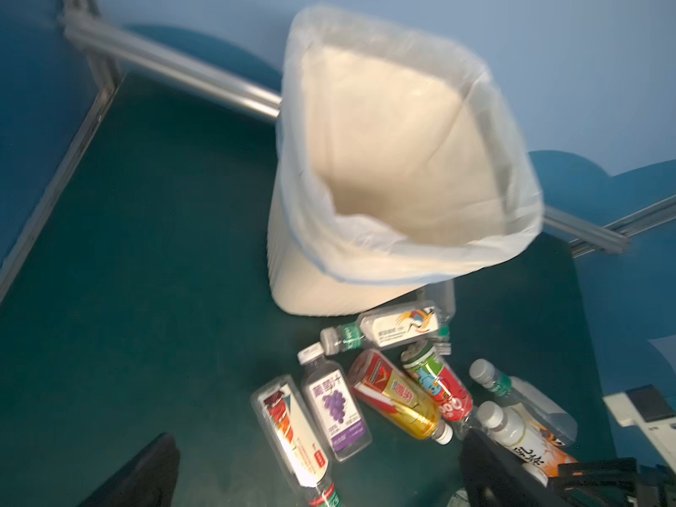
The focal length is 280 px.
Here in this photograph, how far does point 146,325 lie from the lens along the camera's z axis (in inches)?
15.19

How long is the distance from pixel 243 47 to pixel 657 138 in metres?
0.745

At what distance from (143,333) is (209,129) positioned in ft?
1.183

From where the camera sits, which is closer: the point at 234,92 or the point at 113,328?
the point at 113,328

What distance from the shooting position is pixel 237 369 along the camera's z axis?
408 mm

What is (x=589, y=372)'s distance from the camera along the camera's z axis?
669 mm

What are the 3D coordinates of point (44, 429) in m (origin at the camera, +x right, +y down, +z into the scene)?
(-0.355, 0.198, 0.310)

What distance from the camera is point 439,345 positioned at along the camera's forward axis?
0.509 metres

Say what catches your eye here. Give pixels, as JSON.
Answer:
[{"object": "purple-labelled clear bottle", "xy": [333, 408]}]

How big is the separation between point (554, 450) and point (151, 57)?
92.0 cm

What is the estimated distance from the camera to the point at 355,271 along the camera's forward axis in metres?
0.251

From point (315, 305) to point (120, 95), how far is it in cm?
49.5

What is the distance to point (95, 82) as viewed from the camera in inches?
19.37

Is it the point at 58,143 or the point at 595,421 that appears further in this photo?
the point at 595,421

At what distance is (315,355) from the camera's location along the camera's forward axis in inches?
16.55

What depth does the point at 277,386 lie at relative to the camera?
0.367 m

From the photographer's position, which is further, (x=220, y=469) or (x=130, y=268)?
(x=130, y=268)

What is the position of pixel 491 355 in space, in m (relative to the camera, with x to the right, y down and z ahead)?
(0.309, 0.195, 0.586)
